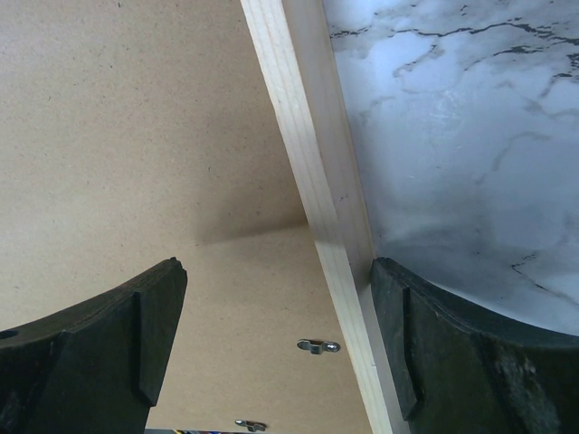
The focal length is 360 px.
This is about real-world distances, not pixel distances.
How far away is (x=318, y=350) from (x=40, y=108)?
0.198 metres

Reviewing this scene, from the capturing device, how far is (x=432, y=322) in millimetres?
84

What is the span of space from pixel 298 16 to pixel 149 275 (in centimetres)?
9.4

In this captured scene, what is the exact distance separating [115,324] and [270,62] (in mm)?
89

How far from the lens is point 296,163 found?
12.7cm

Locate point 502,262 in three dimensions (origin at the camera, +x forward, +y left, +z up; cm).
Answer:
(12.2, -7.3, -1.5)

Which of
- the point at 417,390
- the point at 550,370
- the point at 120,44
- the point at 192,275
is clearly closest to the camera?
the point at 550,370

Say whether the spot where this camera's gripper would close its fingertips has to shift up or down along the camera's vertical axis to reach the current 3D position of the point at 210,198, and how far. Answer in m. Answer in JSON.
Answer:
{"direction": "up", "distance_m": 0.030}

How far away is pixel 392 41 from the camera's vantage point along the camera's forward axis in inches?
4.11

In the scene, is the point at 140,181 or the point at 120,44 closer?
the point at 120,44

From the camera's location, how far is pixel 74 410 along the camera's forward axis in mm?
72

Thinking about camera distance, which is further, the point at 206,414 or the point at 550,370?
the point at 206,414

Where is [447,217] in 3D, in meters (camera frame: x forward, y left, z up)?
(0.126, -0.055, 0.001)

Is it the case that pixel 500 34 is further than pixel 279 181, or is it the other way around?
pixel 279 181

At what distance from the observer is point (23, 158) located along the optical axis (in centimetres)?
20.3

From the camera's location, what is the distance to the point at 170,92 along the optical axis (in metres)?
0.149

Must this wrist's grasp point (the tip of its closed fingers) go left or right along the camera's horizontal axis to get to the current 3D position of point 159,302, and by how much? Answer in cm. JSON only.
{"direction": "left", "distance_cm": 3.8}

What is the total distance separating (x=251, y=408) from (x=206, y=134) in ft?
0.666

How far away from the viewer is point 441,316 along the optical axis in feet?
0.270

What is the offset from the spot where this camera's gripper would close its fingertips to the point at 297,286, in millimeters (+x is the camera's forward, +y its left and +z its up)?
(34, -9, -15)

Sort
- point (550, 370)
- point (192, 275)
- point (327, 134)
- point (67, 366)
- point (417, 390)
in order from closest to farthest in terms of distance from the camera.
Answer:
point (550, 370), point (67, 366), point (417, 390), point (327, 134), point (192, 275)

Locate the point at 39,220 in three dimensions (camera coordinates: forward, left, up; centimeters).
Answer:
(22.2, 16.0, -0.1)

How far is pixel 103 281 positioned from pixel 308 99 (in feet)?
0.636

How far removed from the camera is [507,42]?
0.291ft

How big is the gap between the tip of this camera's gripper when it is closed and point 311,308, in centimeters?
5.1

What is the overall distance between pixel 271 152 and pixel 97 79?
0.088 m

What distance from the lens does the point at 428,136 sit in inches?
4.48
